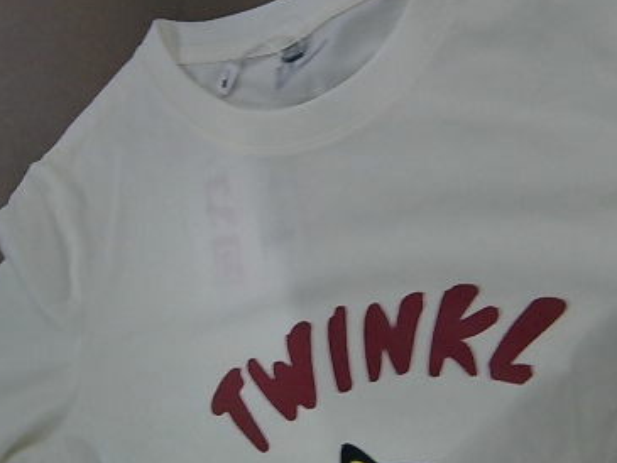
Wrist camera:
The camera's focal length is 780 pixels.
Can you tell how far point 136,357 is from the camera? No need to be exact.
48 cm.
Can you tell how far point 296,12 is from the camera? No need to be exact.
45 cm.
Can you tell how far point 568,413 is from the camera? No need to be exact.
21 cm.
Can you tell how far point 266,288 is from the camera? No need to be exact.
45 cm.
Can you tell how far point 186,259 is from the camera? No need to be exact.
47 cm.
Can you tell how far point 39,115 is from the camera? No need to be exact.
53 cm.
